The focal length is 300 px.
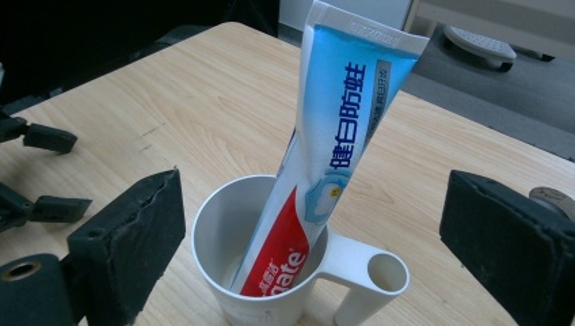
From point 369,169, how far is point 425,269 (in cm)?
11.4

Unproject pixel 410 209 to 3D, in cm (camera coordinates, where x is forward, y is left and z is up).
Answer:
(28.9, -12.1, -4.6)

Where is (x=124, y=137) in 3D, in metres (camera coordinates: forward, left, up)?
(0.340, 0.189, 0.029)

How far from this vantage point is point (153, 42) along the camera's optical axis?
152.5cm

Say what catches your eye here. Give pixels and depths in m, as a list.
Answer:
- white cup (262, 309): 0.147 m

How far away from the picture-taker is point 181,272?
24.0 cm

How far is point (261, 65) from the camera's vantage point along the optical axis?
0.452 meters

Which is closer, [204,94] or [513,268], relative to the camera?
[513,268]

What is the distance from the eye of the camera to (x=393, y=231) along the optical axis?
273 mm

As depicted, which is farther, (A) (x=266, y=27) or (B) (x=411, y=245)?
(A) (x=266, y=27)

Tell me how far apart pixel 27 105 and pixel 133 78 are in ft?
3.883

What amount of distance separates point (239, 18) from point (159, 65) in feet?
4.074

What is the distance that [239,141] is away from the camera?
34.3cm

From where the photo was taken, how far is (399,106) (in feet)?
1.308

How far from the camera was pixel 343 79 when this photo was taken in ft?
0.384

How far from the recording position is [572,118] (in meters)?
1.338

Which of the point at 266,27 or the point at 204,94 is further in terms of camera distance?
the point at 266,27

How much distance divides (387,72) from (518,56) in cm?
212.1
